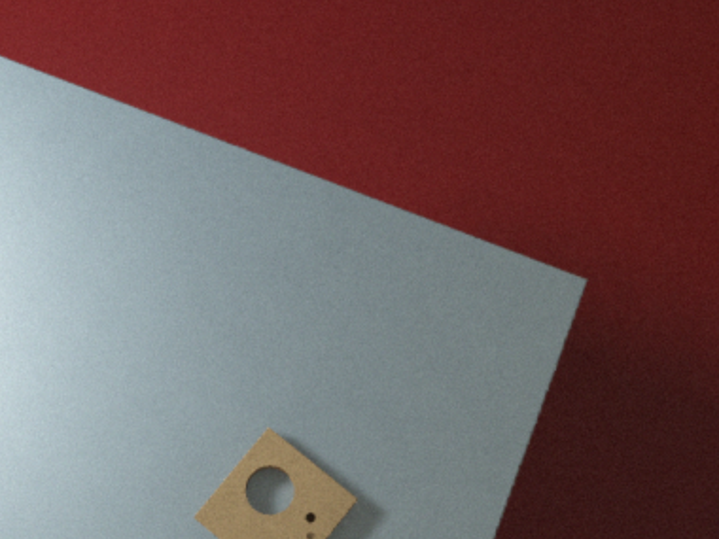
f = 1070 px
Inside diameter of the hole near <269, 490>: 50 millimetres
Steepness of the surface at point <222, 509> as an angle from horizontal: 0°
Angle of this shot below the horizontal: 71°
